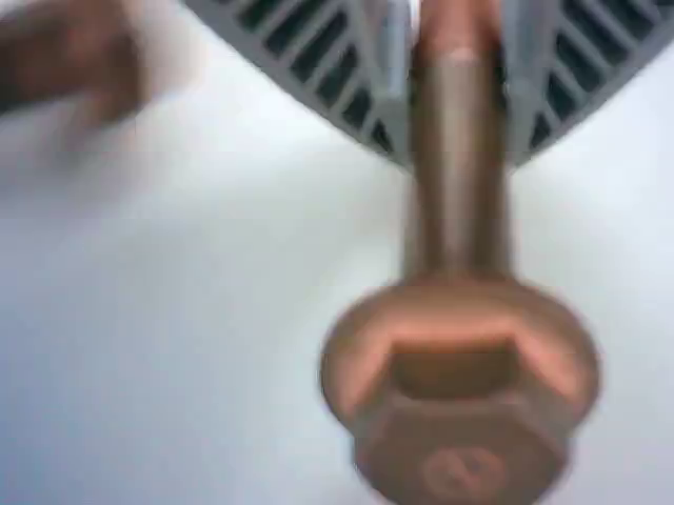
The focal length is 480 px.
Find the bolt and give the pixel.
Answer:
(460,315)

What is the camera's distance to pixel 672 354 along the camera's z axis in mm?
129

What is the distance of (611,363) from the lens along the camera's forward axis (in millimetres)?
139

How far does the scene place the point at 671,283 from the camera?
115mm
